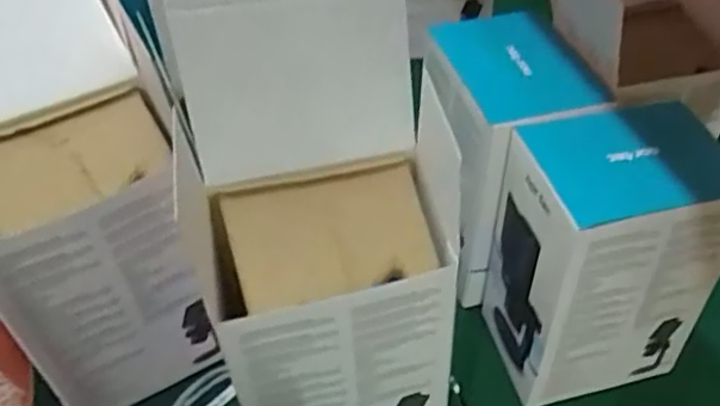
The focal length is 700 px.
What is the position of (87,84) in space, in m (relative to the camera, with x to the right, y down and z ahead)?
(-0.203, -0.088, 0.554)

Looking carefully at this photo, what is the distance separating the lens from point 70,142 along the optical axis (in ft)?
1.763

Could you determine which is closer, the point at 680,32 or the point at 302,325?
the point at 302,325

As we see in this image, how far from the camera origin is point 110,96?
55.8 cm

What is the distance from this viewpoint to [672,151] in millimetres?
505

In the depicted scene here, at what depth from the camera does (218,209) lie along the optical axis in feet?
1.560

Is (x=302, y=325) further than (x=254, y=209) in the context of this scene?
No

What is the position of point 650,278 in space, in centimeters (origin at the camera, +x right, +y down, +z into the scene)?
(21.9, 5.7, 51.0)

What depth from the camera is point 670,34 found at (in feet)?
2.008

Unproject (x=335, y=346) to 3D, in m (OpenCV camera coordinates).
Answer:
(-0.015, 0.091, 0.446)

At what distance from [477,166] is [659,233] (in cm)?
16.9

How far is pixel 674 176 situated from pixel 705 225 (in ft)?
0.136

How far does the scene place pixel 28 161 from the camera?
20.48 inches

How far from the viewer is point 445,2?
0.959 metres

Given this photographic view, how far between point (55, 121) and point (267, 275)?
0.662 ft

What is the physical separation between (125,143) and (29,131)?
0.214 feet

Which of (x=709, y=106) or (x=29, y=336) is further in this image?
(x=709, y=106)

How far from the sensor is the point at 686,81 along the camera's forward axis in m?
0.576

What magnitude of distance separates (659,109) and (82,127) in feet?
1.444

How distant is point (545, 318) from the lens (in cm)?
53.3

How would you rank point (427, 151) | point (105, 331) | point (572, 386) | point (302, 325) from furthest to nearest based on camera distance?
point (572, 386) → point (105, 331) → point (427, 151) → point (302, 325)

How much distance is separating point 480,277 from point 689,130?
23.6 centimetres

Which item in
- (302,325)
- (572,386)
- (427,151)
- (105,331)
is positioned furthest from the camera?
(572,386)
